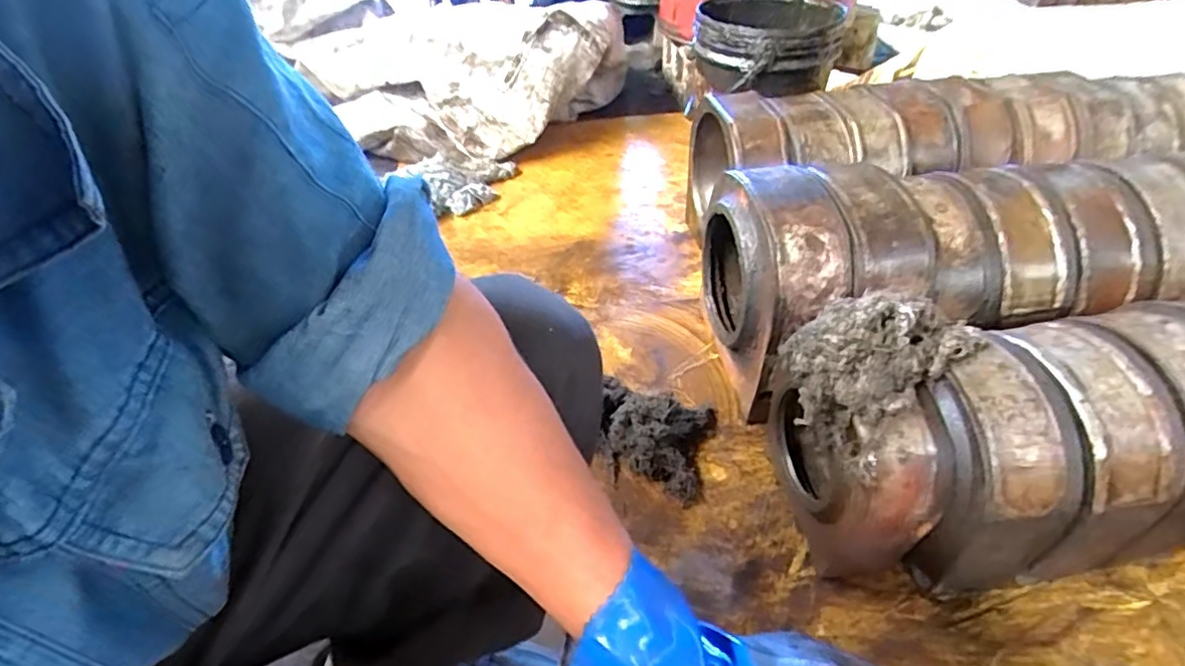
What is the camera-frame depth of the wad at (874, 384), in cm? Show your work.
Edges: (933, 301), (808, 441)
Actual span across the view ≈ 19.5 cm
Span in the image = √((933 − 808)² + (441 − 301)²) = 188 px
Focal length ≈ 600 px
Distance = focal length × actual span / span in the image = 600 × 19.5 / 188 = 62.2 cm
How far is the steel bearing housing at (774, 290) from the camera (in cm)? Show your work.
Edges: (748, 169), (761, 422)
Actual span across the view ≈ 36.7 cm
Span in the image = √((761 − 748)² + (422 − 169)²) = 253 px
Distance = focal length × actual span / span in the image = 600 × 36.7 / 253 = 87.0 cm
